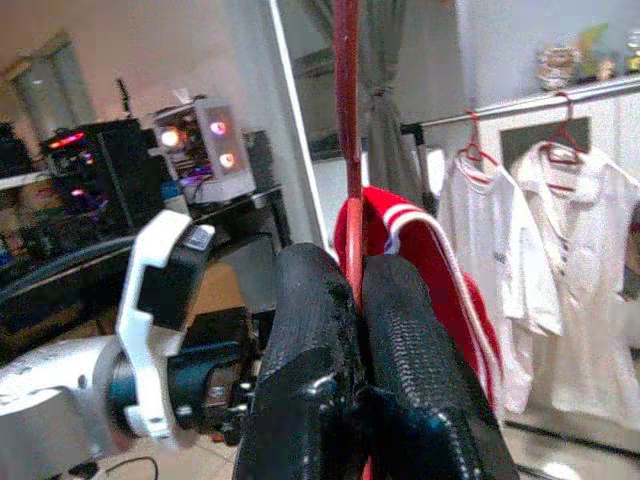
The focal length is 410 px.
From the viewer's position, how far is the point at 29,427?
0.607ft

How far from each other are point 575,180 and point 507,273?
0.697 ft

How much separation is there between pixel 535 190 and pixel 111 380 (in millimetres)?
837

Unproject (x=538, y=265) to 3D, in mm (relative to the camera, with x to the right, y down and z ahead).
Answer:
(409, 56, 746)

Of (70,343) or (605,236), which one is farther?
(605,236)

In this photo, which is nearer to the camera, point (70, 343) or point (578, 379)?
point (70, 343)

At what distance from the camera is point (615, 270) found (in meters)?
0.705

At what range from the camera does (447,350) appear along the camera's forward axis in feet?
0.204

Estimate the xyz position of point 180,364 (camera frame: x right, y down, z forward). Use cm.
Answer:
(-7.0, 6.5, 20.3)

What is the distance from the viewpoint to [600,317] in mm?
754

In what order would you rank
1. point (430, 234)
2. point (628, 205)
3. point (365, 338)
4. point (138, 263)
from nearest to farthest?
point (365, 338) < point (430, 234) < point (138, 263) < point (628, 205)

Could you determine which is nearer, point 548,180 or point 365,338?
point 365,338

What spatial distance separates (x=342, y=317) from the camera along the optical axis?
66 millimetres

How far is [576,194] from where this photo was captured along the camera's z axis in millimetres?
742

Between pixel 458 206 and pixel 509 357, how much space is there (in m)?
0.347

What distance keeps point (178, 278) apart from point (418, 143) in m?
0.835

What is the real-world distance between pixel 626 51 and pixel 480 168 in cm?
76.7

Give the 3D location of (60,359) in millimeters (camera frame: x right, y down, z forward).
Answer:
(-134, 64, 208)

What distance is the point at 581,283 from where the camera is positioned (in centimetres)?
76.7

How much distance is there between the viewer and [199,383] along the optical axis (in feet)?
0.649

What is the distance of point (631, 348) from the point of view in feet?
2.500

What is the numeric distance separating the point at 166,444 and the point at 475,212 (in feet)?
2.692

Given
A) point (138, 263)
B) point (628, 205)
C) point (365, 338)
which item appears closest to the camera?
point (365, 338)
